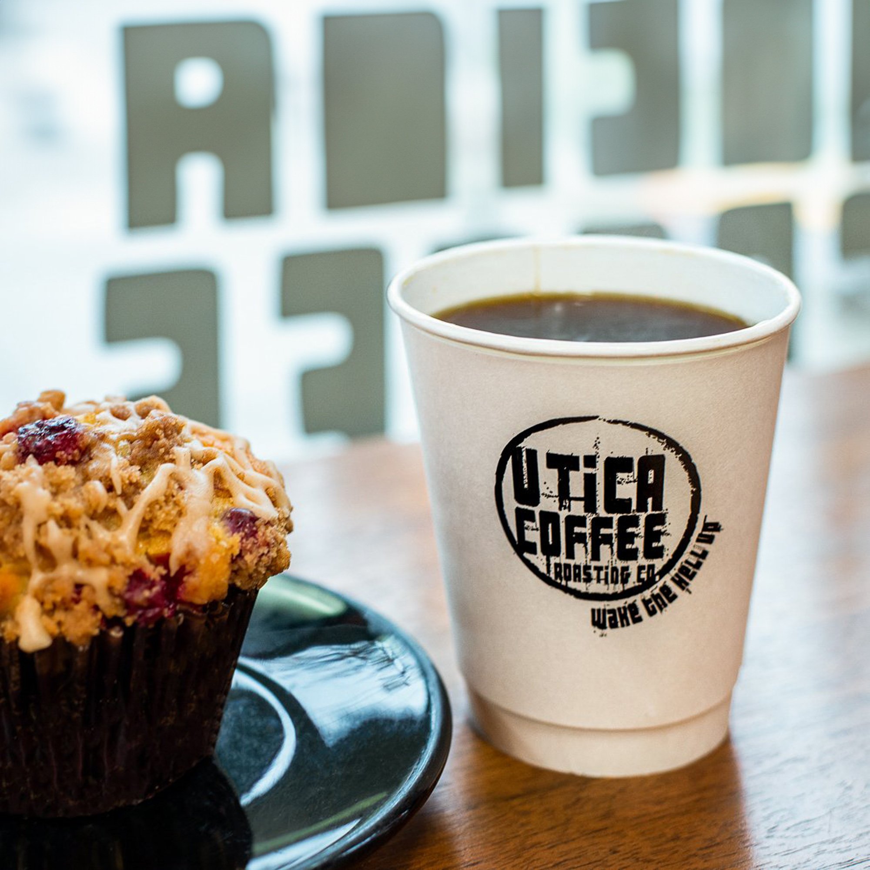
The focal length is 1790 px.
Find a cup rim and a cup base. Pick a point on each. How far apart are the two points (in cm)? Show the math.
Cup rim: pixel (595, 346), depth ≈ 35.2 cm
Cup base: pixel (601, 740), depth ≈ 39.1 cm
Gap in the image plane ≈ 8.5 cm
Depth gap = 39.1 - 35.2 = 3.9 cm
Straight-line distance = √(gap in the image plane² + depth gap²) = √(8.5² + 3.9²) = 9.4 cm
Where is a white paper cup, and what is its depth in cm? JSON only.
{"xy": [597, 496], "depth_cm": 36.4}
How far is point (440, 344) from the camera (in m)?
0.370
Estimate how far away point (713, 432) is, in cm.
36.6
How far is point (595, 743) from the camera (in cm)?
39.2
